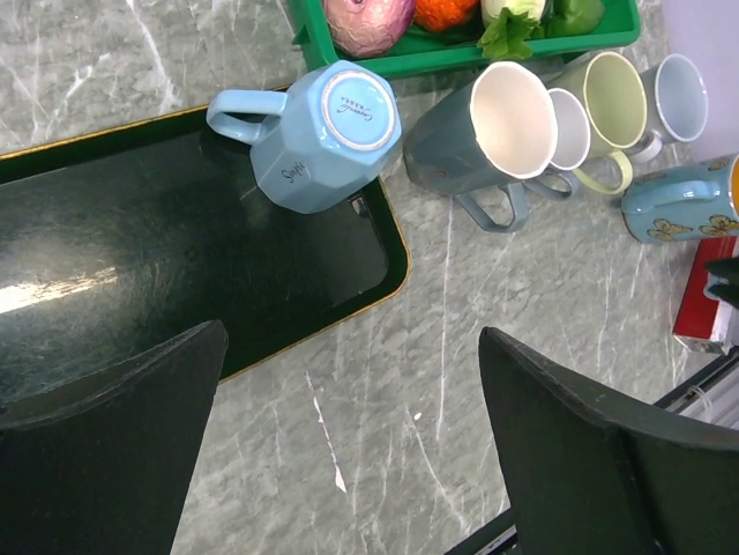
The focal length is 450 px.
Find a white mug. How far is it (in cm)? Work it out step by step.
Location: (673, 83)
Edge pixels: (666, 144), (681, 55)
Size in the image = sqrt((681 - 666)^2 + (144 - 55)^2) = 90 px
Real size ≈ 8.9 cm
Depth = focal length * real size / size in the image = 450 * 8.9 / 90 = 44.5 cm
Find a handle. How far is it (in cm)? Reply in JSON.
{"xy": [268, 103], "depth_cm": 27.4}
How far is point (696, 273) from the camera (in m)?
0.59
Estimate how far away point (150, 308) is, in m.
0.31
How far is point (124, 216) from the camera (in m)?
0.31
